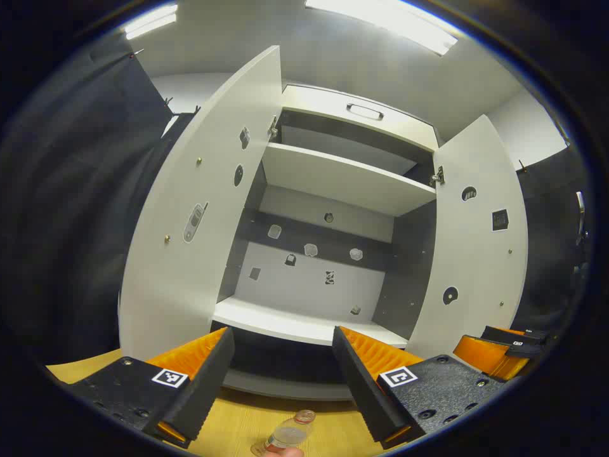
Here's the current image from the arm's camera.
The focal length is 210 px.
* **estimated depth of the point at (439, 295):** 34cm.
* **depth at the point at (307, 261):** 66cm.
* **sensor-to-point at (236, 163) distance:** 28cm.
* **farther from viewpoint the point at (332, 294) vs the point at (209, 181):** The point at (332, 294).
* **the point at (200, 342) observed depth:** 10cm.
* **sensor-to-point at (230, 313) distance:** 39cm.
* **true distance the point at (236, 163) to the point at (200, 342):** 27cm.
